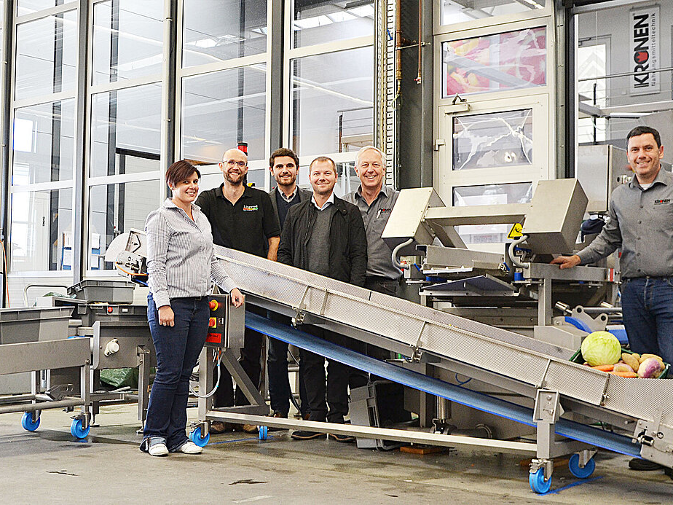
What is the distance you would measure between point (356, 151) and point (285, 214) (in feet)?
6.59

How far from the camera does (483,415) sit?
395 cm

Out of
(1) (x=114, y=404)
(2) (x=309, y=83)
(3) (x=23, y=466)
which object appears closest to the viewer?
(3) (x=23, y=466)

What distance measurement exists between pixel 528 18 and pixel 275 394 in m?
3.45

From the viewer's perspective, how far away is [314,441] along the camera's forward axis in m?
4.54

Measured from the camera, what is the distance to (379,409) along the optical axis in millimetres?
4304

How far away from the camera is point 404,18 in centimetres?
661

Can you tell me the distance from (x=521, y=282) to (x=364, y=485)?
3.59 ft

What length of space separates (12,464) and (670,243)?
10.0ft

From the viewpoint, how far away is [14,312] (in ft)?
14.2

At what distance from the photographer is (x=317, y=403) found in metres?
4.47

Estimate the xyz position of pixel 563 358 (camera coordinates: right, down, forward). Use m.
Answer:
(0.89, 0.42, 3.27)

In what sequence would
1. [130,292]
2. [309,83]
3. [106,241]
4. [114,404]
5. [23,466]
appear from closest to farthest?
[23,466], [114,404], [130,292], [309,83], [106,241]

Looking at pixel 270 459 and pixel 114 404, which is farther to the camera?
pixel 114 404

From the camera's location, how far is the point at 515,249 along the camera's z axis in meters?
3.59

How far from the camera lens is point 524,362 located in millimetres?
3249

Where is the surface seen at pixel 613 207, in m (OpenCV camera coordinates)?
(1.26, -0.20, 3.78)

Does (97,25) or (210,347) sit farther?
(97,25)

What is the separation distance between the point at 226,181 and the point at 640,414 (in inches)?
105

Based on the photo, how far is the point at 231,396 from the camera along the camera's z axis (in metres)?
4.74

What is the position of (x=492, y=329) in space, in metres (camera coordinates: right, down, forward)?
(0.64, 0.32, 3.46)

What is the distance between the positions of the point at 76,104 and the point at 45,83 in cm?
82
